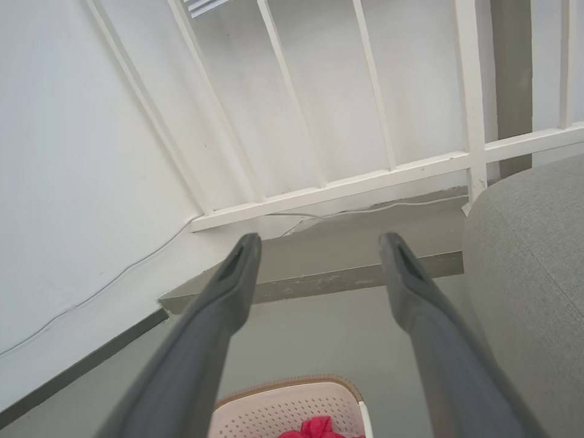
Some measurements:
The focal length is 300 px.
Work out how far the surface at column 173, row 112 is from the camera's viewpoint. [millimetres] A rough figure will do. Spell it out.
Eight hundred eighty-two millimetres
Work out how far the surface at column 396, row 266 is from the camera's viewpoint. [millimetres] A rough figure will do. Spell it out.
Eighty-seven millimetres
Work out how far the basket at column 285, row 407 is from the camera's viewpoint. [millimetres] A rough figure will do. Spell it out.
Four hundred ninety-five millimetres
